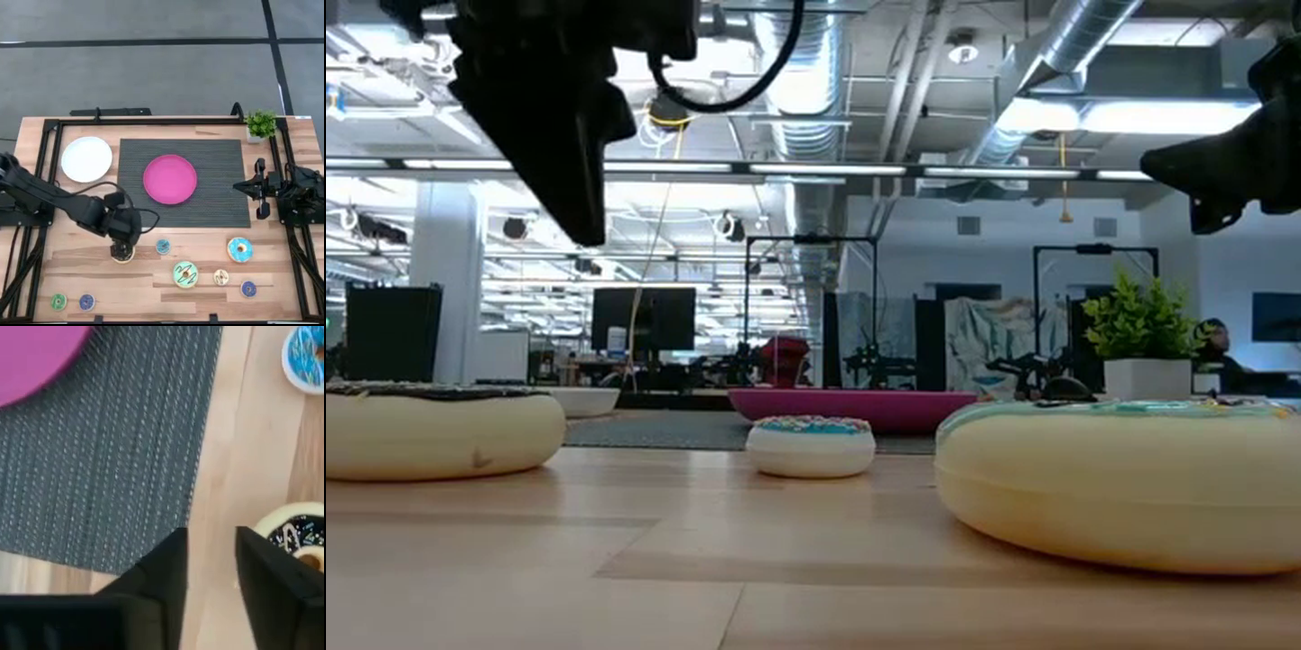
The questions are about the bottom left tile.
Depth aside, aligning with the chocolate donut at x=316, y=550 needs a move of 0.066 meters right and 0.036 meters down.
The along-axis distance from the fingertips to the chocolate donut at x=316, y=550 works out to 0.053 meters.
